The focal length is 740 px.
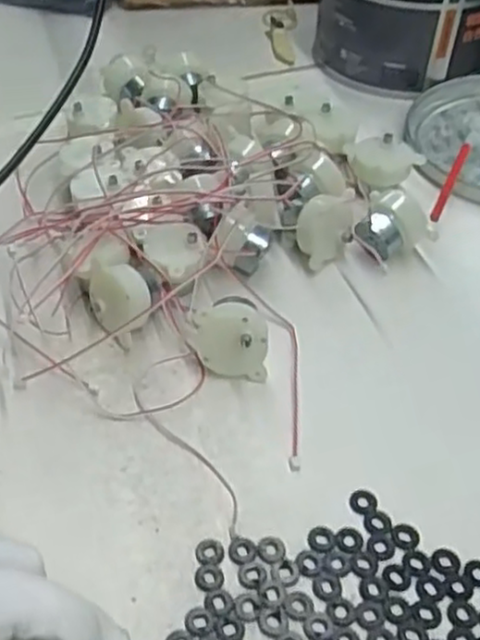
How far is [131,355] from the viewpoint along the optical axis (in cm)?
34.9

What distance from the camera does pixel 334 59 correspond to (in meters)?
0.527

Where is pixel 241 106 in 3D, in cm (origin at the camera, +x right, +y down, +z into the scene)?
(0.0, -12.8, 45.3)

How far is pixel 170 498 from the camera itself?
29.7cm

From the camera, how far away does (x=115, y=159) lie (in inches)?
16.26

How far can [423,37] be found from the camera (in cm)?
48.3

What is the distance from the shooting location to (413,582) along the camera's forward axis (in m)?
0.277

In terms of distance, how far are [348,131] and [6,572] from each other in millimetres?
316

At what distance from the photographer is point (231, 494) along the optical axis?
11.81 inches

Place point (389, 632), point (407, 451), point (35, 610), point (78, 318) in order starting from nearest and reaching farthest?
point (35, 610), point (389, 632), point (407, 451), point (78, 318)

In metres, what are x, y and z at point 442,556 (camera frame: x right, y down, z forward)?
(0.076, 0.089, 0.284)

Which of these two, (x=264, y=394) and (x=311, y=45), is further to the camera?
(x=311, y=45)

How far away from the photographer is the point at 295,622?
26.4cm

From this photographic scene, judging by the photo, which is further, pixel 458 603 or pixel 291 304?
pixel 291 304

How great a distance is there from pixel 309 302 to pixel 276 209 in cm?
5.2

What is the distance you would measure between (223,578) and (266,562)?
1.8 centimetres

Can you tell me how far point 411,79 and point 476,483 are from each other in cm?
29.6

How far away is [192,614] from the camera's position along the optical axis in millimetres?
263

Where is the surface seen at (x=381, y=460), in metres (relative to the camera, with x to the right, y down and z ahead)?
(0.059, 0.059, 0.313)

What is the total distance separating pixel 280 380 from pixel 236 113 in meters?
0.184

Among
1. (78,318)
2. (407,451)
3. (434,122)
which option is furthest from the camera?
(434,122)

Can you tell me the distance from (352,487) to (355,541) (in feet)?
0.076

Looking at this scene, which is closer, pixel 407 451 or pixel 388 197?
pixel 407 451
